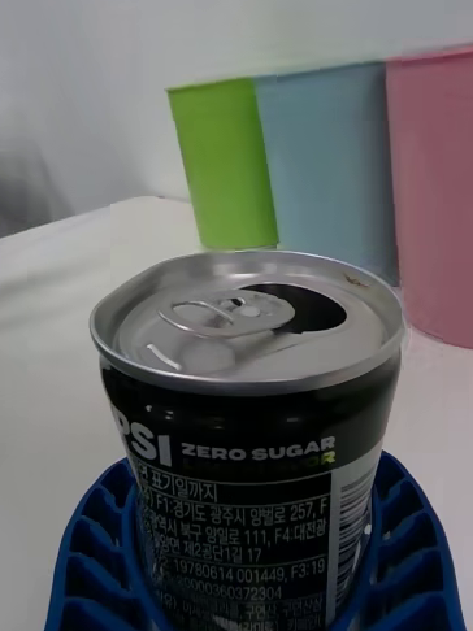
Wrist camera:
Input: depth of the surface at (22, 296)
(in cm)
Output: Close to 68.5 cm.
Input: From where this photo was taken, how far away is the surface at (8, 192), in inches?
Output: The camera is 86.7 in from the surface at (8, 192).
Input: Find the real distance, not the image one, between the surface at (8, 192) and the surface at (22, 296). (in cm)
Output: Around 174.7 cm, point to point.
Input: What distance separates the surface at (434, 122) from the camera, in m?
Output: Close to 0.340 m.
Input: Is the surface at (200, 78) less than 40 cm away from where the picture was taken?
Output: no
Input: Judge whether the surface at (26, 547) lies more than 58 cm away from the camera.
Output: no
